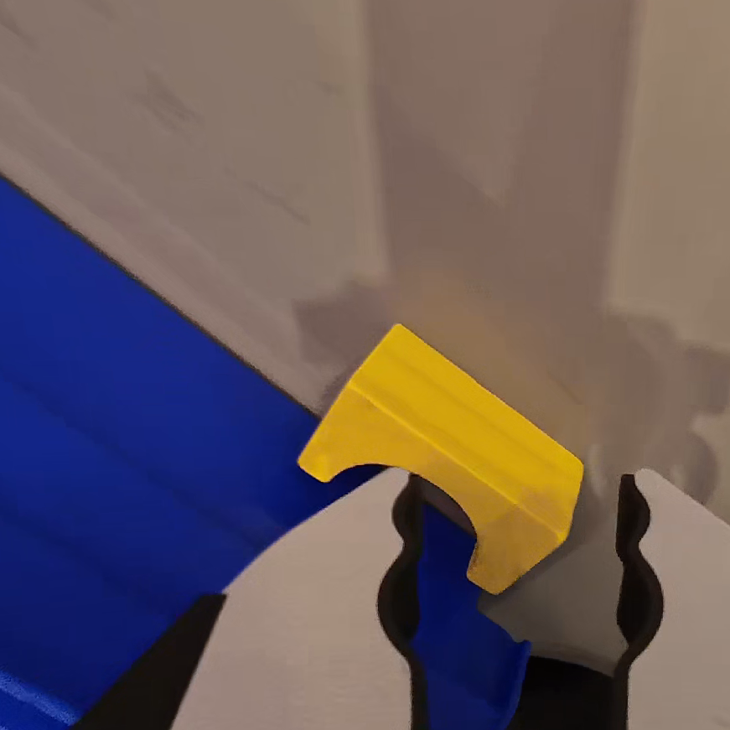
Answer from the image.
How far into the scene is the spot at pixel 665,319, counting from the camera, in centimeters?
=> 14.3 centimeters
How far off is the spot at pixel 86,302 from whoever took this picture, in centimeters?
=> 18.4 centimeters
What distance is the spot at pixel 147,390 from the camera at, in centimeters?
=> 17.2 centimeters
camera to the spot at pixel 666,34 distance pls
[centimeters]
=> 12.3 centimeters
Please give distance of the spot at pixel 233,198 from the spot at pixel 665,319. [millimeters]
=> 101 millimeters
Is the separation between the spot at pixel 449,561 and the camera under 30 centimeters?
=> yes
